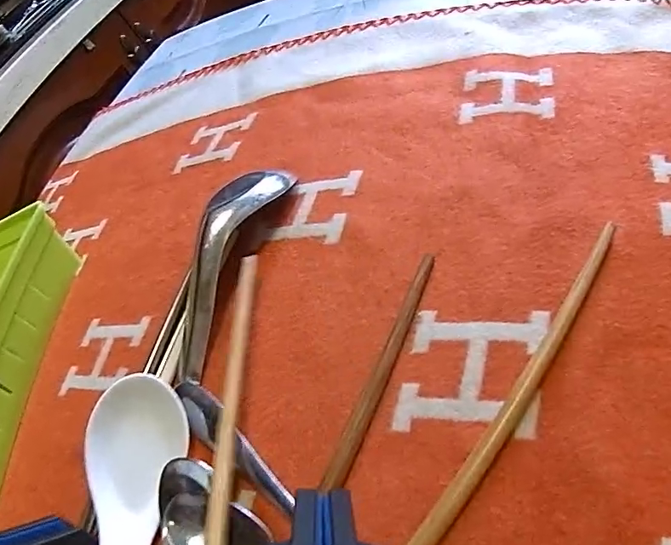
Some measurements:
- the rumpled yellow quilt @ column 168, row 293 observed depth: can't see any rumpled yellow quilt
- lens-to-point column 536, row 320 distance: 6.4 inches
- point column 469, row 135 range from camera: 9.0 inches
